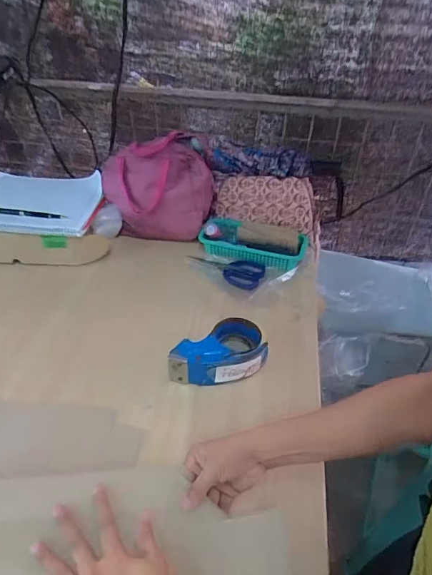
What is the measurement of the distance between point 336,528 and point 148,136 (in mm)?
1226

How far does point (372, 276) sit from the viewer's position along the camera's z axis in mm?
1060

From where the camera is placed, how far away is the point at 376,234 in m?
1.271

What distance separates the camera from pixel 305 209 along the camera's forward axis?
95.4 cm

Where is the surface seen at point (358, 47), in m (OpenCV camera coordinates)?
(0.432, -0.726, 1.244)

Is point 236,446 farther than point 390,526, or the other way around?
point 390,526

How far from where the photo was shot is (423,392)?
0.427 meters

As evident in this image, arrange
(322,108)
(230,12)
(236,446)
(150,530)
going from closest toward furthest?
(150,530) → (236,446) → (322,108) → (230,12)

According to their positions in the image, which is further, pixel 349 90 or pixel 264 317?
pixel 349 90

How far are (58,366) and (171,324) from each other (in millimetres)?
218

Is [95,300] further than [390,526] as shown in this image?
No

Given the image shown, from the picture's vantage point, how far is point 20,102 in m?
0.985

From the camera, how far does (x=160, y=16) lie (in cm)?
116.5

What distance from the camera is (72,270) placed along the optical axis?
3.061 ft

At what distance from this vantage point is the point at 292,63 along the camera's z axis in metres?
1.276

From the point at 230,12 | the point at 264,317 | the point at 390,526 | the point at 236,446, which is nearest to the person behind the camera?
the point at 236,446

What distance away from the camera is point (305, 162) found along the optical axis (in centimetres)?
92.3

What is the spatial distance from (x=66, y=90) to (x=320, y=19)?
0.786 meters

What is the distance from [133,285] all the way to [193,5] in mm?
847

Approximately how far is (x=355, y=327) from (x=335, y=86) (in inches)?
28.83

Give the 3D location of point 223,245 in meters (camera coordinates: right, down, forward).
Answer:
(0.016, -0.095, 0.922)

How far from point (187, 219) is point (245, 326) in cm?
34.4

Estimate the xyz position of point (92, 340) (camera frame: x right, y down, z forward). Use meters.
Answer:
(-0.234, 0.101, 0.776)
